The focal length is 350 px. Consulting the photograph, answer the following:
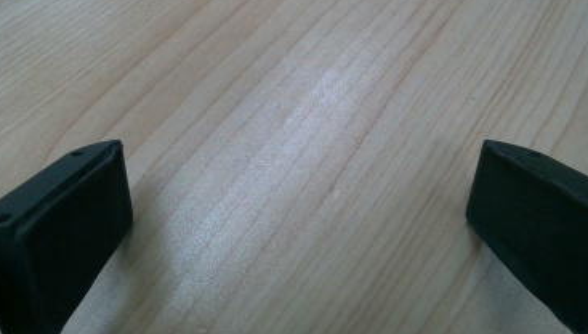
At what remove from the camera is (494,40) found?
0.414ft

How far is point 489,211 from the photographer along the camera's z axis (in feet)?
0.274

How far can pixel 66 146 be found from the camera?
0.103 m

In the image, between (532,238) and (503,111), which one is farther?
(503,111)

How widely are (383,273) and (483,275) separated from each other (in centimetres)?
2.7

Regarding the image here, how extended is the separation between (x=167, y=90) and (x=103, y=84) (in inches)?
0.86

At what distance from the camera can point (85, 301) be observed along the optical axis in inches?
3.48

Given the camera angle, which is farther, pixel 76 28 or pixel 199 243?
pixel 76 28

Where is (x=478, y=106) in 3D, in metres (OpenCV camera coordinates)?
(0.060, -0.020, 0.116)

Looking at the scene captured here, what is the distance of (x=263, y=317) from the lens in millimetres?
90

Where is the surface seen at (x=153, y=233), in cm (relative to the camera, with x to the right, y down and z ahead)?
(-3.9, 1.9, 9.5)

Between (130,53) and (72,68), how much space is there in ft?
0.064

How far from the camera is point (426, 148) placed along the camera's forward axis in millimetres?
109

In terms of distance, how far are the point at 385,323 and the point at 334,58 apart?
0.083 metres

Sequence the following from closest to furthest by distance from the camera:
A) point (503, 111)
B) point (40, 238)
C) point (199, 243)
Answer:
1. point (40, 238)
2. point (199, 243)
3. point (503, 111)

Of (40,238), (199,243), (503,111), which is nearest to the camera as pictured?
(40,238)

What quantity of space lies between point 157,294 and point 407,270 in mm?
67

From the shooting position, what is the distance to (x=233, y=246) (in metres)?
0.096

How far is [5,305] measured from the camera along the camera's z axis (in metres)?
0.055

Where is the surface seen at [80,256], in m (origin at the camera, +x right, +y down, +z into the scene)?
(-0.042, 0.017, 0.066)

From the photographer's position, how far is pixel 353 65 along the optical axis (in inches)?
4.68

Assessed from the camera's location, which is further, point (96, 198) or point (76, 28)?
point (76, 28)
